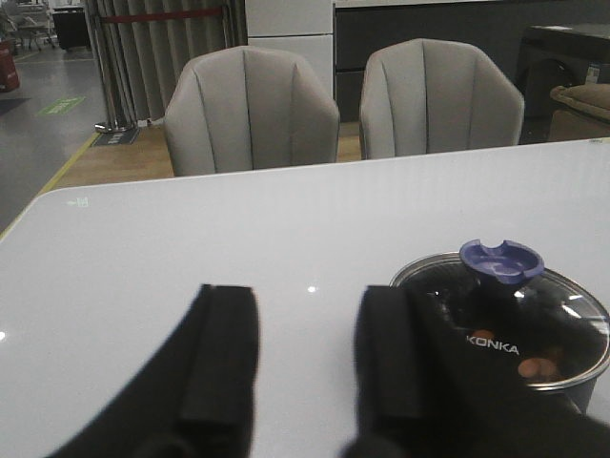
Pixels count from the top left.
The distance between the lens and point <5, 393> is 44.3 centimeters.
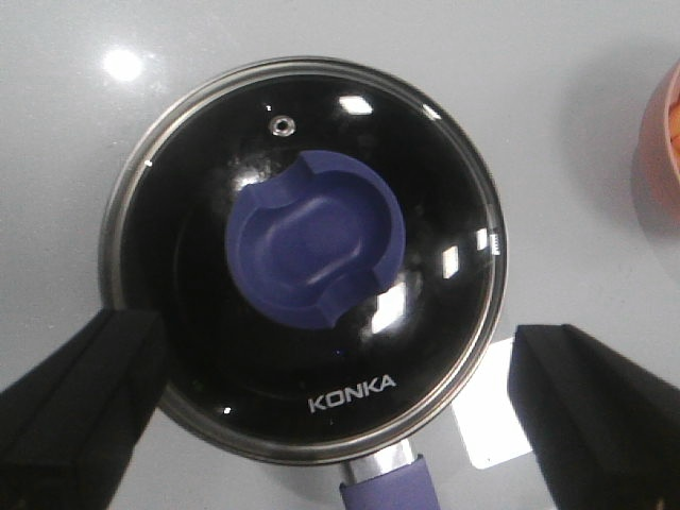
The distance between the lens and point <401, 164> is 23.4 centimeters.
